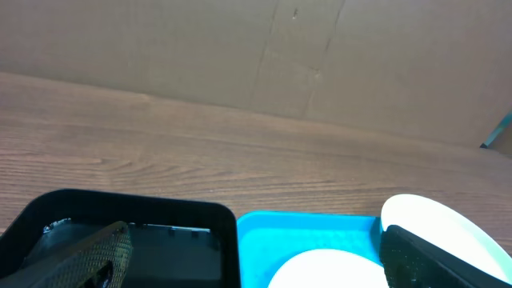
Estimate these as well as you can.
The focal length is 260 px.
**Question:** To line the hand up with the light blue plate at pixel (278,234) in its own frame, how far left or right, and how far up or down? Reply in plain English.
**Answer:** Go 0.026 metres to the right and 0.169 metres down.

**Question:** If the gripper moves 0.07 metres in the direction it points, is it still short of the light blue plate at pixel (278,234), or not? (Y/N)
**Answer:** Y

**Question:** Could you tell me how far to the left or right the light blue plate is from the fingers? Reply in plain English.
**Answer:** Just about 0.026 metres to the right.

